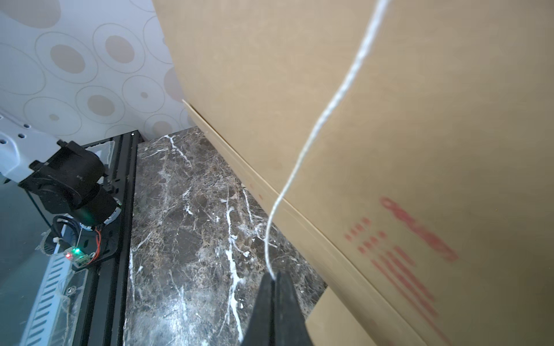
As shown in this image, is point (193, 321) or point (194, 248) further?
point (194, 248)

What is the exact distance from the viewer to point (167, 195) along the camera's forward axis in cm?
43.5

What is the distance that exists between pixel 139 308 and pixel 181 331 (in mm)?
80

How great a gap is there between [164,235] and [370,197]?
15.82 inches

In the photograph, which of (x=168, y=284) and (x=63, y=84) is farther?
(x=63, y=84)

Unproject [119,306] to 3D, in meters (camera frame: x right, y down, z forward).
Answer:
(-0.238, 0.191, 0.295)

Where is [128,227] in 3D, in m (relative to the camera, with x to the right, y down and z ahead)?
(-0.295, 0.103, 0.385)

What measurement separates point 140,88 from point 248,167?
23.66 inches

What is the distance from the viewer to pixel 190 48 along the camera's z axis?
4.64 inches

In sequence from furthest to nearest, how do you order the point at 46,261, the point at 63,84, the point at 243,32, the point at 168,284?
the point at 63,84 > the point at 46,261 > the point at 168,284 > the point at 243,32

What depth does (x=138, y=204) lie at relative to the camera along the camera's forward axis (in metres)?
0.425

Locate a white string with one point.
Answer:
(299,165)

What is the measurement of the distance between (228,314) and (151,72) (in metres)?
0.595

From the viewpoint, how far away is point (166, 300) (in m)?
0.297

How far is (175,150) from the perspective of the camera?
54.1 cm

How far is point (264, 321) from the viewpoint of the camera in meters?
0.064

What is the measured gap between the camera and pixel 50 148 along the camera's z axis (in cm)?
30.7

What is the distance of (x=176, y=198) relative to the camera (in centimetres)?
42.7
